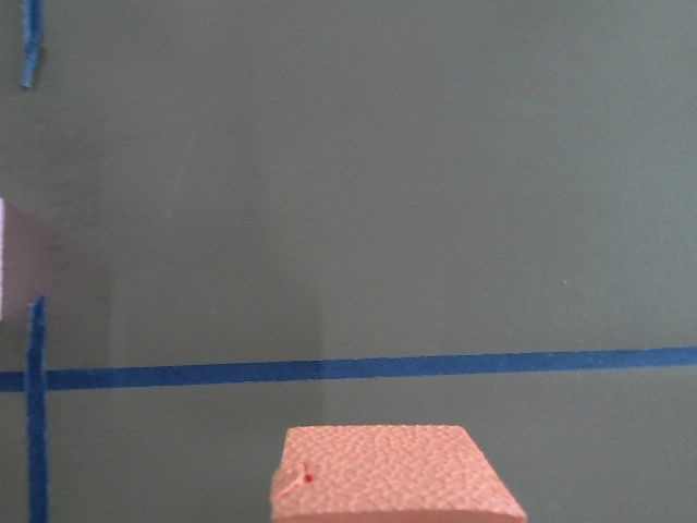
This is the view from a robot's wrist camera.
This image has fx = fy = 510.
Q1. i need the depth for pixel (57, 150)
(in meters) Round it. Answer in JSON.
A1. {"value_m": 0.25}

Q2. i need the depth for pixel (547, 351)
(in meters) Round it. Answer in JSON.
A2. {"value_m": 0.26}

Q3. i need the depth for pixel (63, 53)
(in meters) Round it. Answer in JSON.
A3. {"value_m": 0.26}

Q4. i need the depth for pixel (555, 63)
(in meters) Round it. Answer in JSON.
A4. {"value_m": 0.27}

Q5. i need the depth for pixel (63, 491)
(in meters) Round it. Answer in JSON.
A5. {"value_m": 0.24}

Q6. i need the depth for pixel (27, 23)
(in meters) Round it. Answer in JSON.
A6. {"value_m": 0.26}

